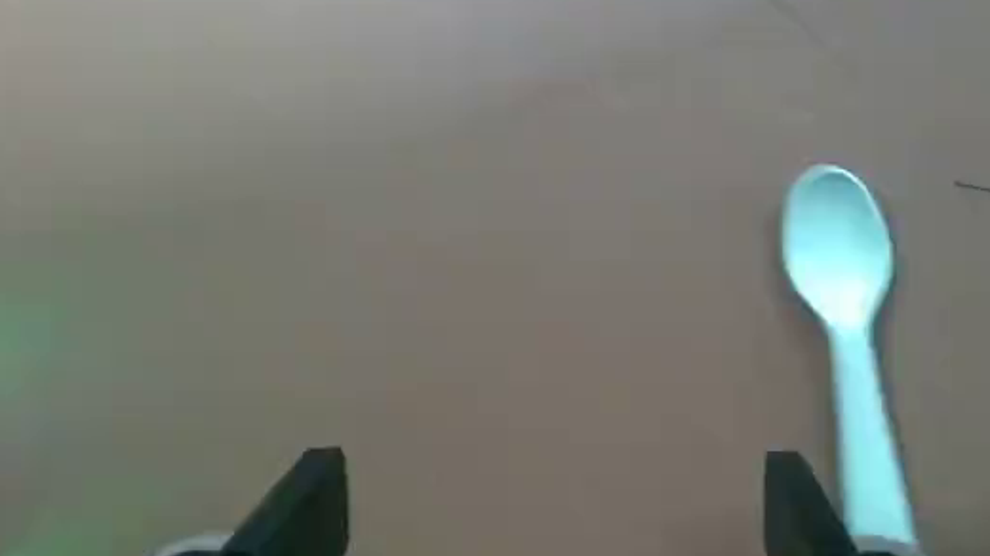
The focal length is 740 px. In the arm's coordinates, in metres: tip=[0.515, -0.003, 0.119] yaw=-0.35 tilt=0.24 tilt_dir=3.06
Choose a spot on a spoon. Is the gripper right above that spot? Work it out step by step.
Spoon: pixel (834, 227)
Where the gripper would land: (653, 298)
Error right in the picture ≈ 0.061 m
Error up in the picture ≈ 0.030 m
Picture right, in the arm's axes = (cos(yaw), sin(yaw)) = (cos(-0.35), sin(-0.35)) = (0.939, -0.343)
Picture up, in the arm's axes = (-sin(yaw), cos(yaw)) = (0.343, 0.939)
Move = error right × picture right + error up × picture up = 0.061 × (0.939, -0.343) + 0.030 × (0.343, 0.939) = (0.068, 0.007) m
Goal = tip + move = (0.515, -0.003) + (0.068, 0.007) = (0.583, 0.004) m
Length of the move = √(0.068² + 0.007²) = 0.068 m
Lined up (within 0.02 m)? 0.068 ≥ 0.02, so no
